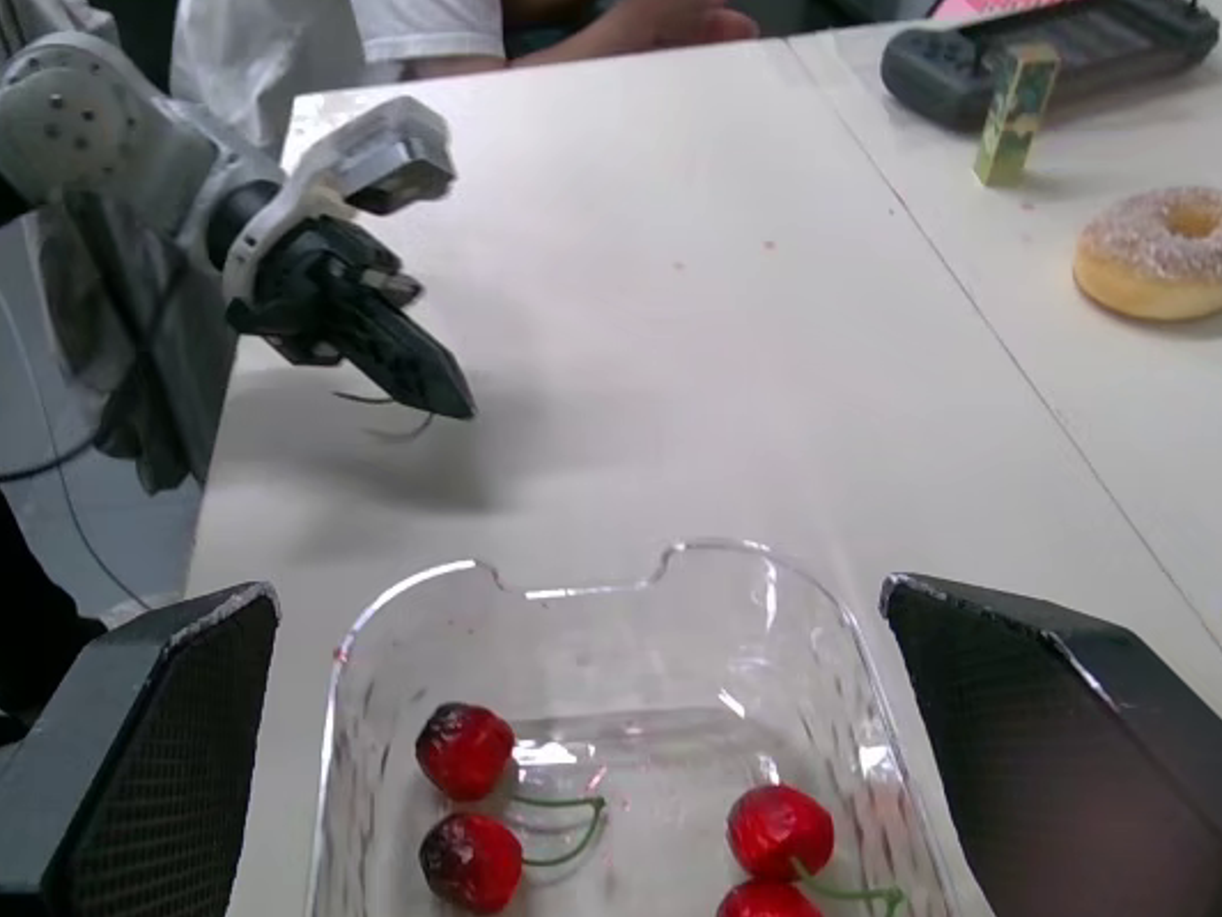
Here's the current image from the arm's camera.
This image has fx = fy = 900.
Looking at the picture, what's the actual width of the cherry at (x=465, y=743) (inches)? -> 1.2 inches.
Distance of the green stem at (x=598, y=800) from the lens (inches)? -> 11.8 inches.
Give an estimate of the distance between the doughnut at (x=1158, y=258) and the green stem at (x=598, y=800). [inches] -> 14.6 inches.
